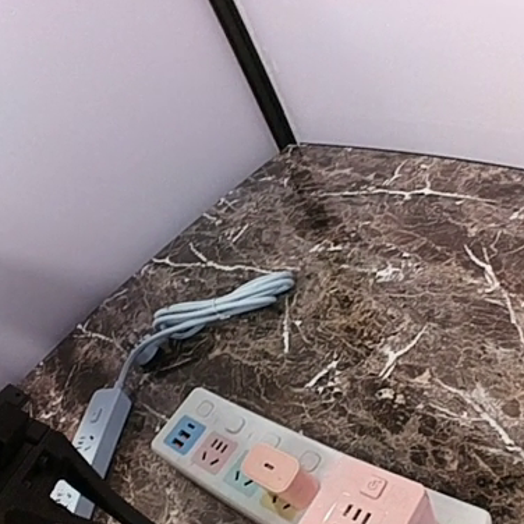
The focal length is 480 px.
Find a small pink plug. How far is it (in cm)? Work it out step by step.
Location: (272, 467)
Edges: (270, 491), (293, 457)
Size in the image = √((293 - 270)² + (491 - 457)²) = 41 px
Real size ≈ 2.7 cm
Depth = focal length × real size / size in the image = 480 × 2.7 / 41 = 31.6 cm
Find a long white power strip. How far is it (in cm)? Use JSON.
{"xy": [206, 439], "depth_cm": 41.1}
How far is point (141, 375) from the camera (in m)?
0.557
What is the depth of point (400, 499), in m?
0.248
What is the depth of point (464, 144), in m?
0.628
